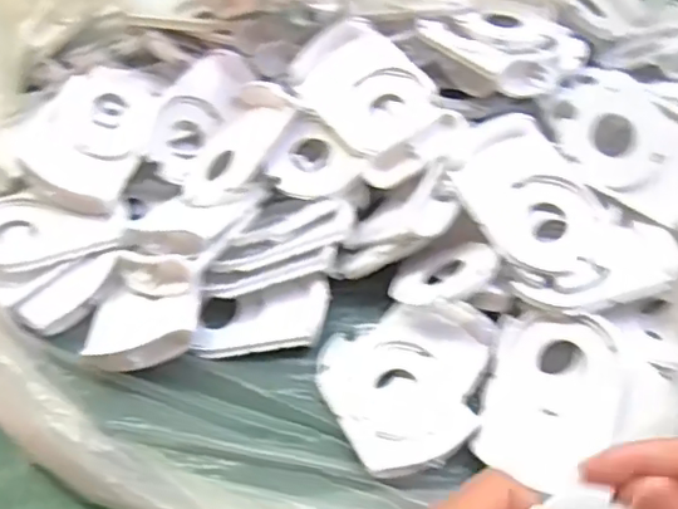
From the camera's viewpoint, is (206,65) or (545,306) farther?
(206,65)

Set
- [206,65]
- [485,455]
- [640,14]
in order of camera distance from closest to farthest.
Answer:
[485,455]
[206,65]
[640,14]

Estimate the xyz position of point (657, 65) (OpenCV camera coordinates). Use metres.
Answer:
(0.192, -0.114, 0.429)

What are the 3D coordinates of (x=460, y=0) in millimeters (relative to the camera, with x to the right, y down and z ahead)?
(71, -149, 413)

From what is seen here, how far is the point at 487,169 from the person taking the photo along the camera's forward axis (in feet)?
1.219

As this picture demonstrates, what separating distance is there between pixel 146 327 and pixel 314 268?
9.5cm

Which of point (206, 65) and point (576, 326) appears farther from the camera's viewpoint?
point (206, 65)

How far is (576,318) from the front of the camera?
34.7 centimetres

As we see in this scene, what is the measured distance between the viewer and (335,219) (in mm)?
387

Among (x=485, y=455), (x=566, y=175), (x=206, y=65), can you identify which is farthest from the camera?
(x=206, y=65)

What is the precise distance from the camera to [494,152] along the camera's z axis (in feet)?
1.227

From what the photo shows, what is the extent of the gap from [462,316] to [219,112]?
7.50 inches

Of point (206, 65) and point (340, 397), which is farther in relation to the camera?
point (206, 65)

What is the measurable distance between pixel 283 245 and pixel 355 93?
9.7 cm

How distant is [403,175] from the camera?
383 millimetres

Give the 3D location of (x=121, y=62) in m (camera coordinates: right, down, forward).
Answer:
(-0.137, -0.121, 0.443)

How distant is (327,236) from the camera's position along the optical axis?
14.95 inches

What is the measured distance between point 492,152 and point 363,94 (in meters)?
0.081

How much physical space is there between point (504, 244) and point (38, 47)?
31.3 cm

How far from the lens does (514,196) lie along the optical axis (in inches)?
14.48

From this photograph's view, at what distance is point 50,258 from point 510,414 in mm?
251

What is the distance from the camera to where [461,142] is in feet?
1.234

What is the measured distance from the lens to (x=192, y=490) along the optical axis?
0.311 metres
